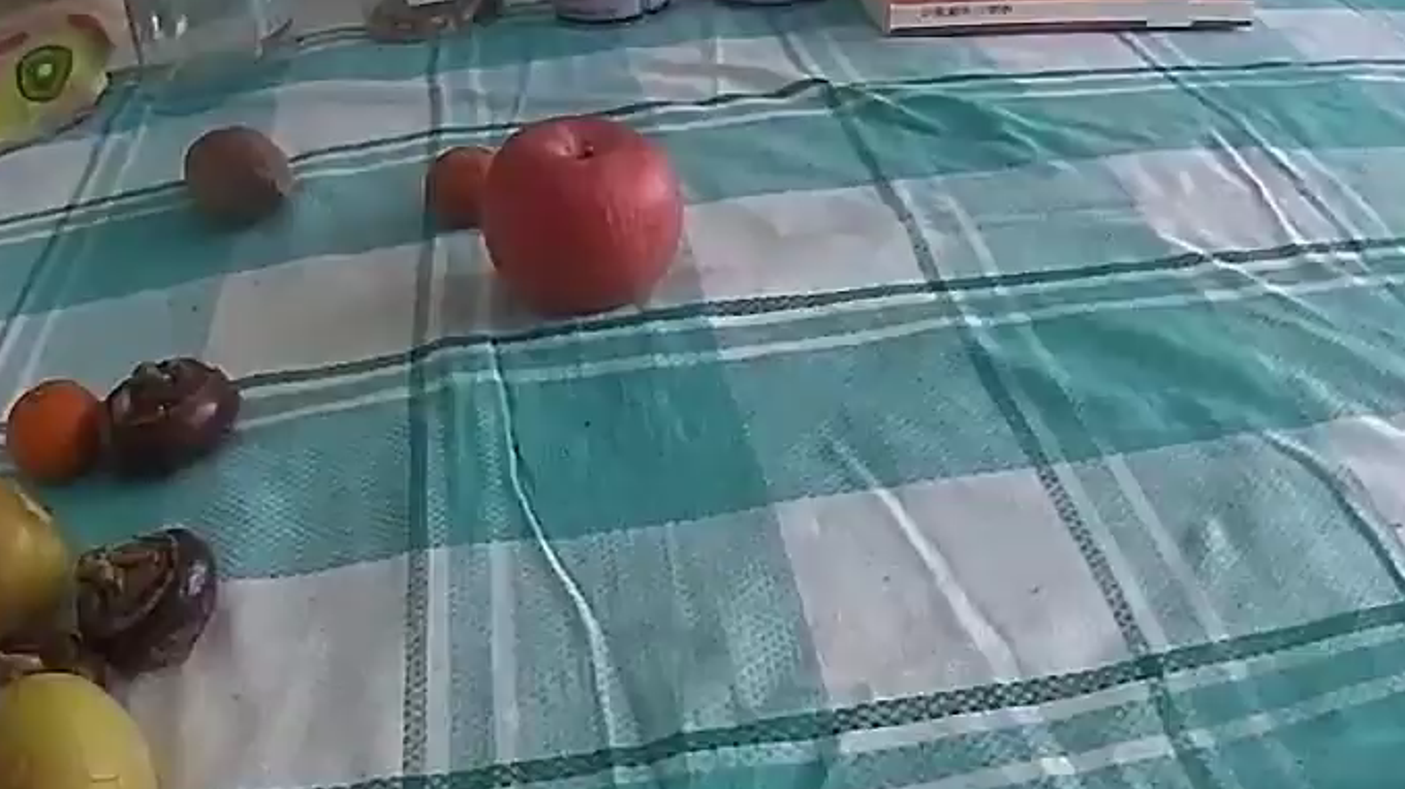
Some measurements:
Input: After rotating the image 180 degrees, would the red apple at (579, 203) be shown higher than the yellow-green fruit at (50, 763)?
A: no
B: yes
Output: A: no
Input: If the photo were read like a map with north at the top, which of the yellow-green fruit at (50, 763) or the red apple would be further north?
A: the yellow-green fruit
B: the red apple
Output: B: the red apple
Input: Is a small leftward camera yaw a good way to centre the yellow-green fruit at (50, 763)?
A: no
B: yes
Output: B: yes
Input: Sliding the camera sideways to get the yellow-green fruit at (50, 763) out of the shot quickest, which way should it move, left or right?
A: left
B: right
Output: B: right
